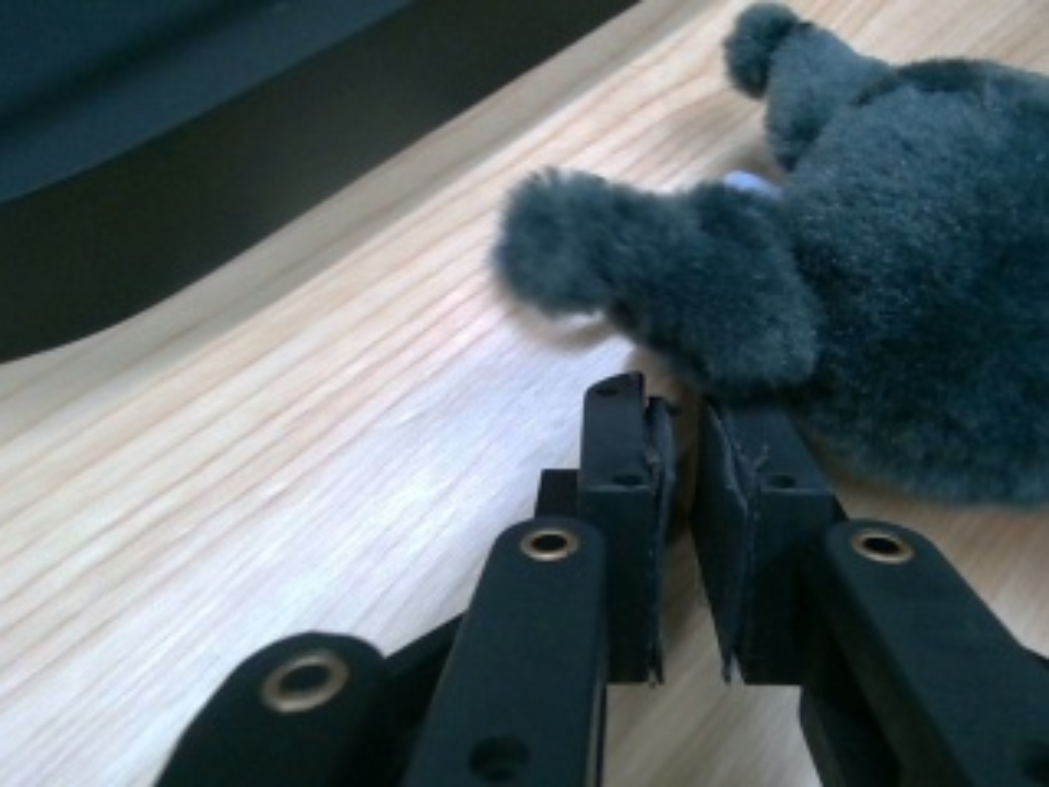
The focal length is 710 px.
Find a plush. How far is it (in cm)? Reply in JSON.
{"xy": [968, 293], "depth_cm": 7.5}
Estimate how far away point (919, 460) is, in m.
0.079
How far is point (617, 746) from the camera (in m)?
0.096
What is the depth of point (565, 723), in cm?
4.8
